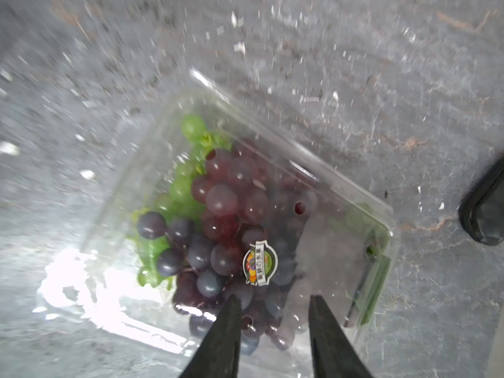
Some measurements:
Is the sticker at a distance of less than 3 centimetres from the tips of the gripper fingers? True or false? False
Give me the side offset to the black oval case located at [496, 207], measured from the fingertips. Right by 28.6 centimetres
